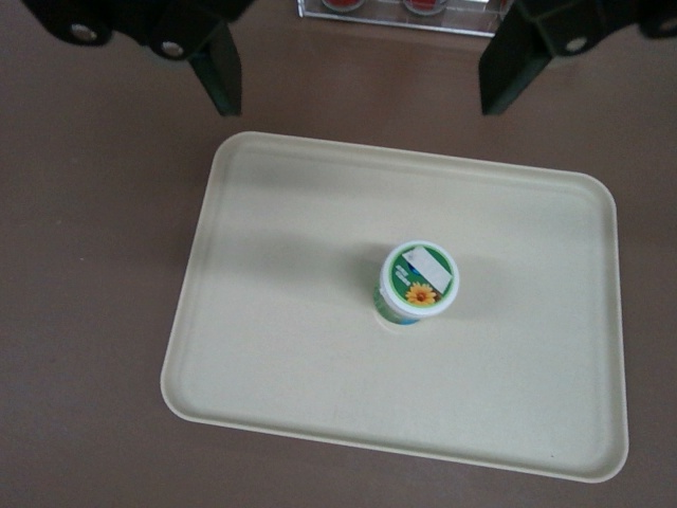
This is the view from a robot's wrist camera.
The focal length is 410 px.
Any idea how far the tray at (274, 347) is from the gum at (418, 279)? 145 millimetres
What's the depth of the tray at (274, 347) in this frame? 353 millimetres
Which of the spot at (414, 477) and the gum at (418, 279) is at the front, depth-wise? The gum at (418, 279)
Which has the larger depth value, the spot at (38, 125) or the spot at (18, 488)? The spot at (38, 125)
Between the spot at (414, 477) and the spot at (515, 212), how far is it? 253 millimetres
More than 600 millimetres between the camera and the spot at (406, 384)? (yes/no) No
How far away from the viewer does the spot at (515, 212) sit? 387 millimetres
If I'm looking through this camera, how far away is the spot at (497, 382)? 345 millimetres
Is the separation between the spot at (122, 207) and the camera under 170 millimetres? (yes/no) No
